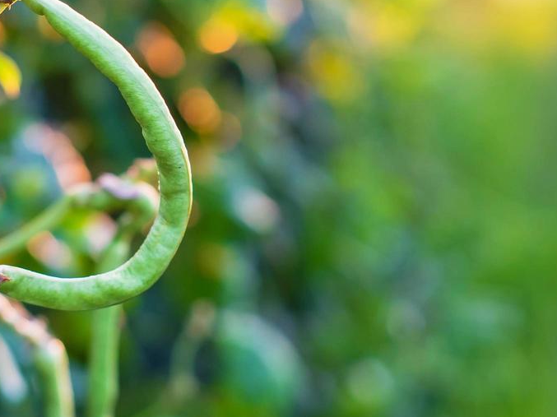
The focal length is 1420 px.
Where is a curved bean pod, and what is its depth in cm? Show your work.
Location: (155, 144)
Endpoints: (100, 28), (119, 301)
Apparent span = sqrt((119 - 100)^2 + (301 - 28)^2) = 274 px
Physical span: about 5.6 cm
Distance = focal length * physical span / apparent span = 1420 * 5.6 / 274 = 29.0 cm
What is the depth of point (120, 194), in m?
0.379
